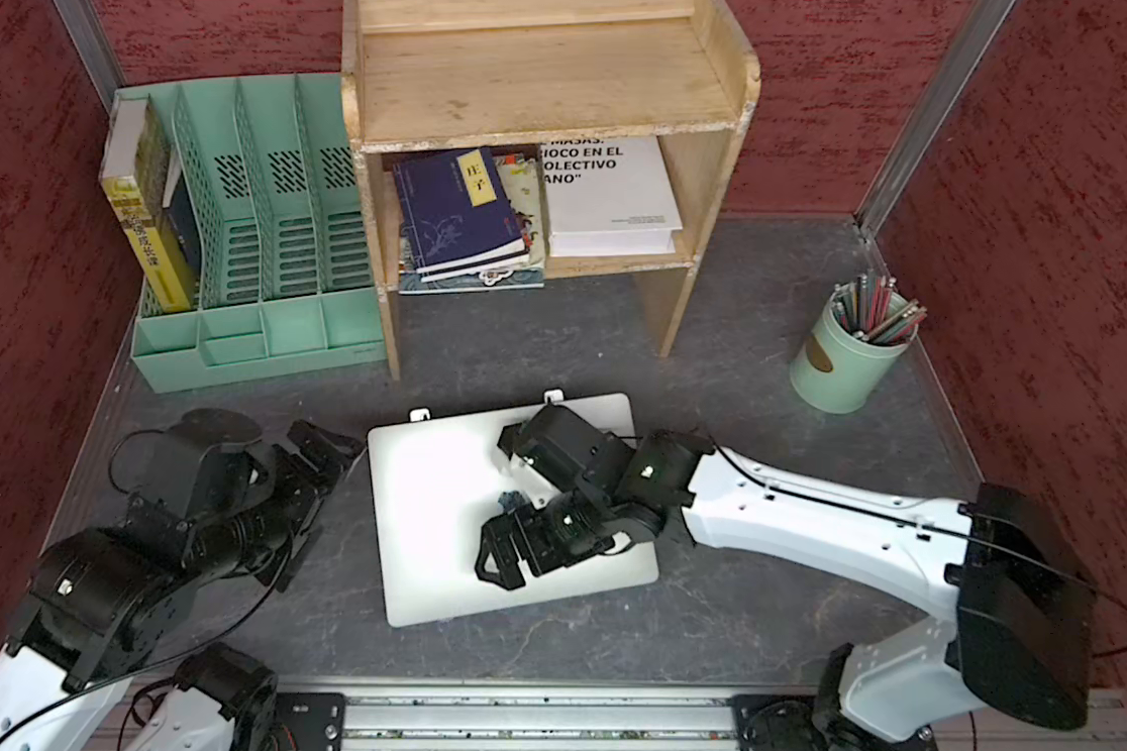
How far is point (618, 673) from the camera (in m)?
0.80
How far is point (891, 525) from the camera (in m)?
0.47
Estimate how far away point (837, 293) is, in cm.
93.2
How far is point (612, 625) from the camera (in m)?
0.83
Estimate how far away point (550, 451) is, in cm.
62.9
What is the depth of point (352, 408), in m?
0.99
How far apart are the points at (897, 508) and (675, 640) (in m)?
0.42
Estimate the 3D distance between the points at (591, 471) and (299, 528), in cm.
24.4
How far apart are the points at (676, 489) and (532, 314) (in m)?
0.56
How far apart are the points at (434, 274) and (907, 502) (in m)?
0.52
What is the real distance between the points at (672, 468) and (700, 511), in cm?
4.7
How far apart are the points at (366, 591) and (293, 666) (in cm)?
10.7
